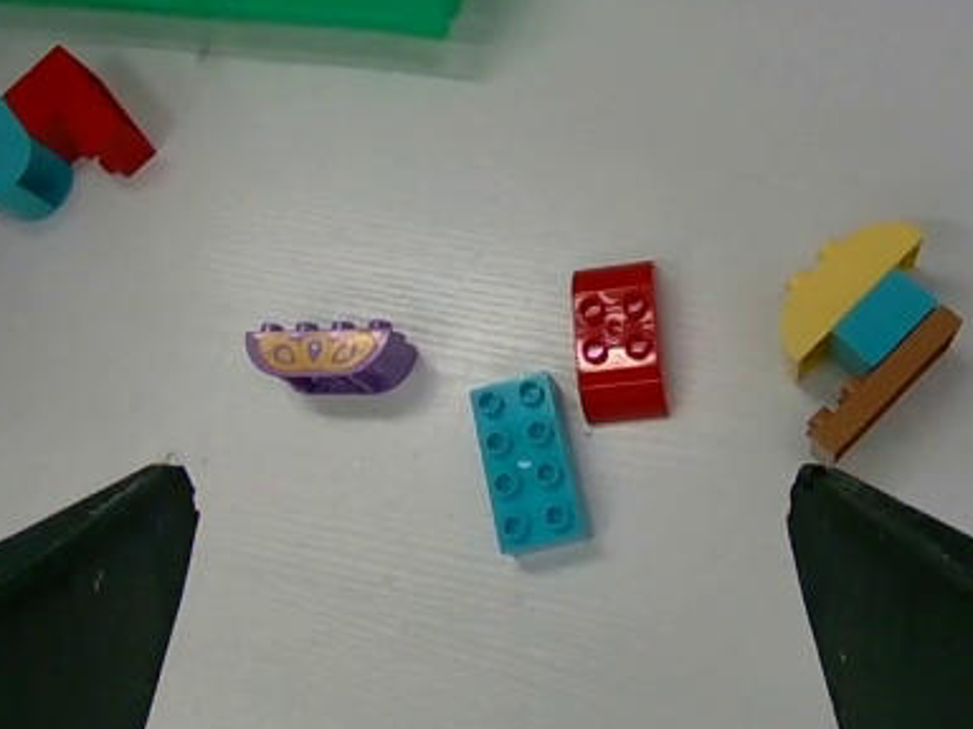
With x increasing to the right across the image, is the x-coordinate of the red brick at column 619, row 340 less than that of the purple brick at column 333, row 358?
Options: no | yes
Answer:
no
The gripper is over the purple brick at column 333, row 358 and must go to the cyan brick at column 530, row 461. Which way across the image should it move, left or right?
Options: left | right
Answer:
right
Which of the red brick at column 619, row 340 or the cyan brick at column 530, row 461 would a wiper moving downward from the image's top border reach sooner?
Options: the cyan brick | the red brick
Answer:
the red brick
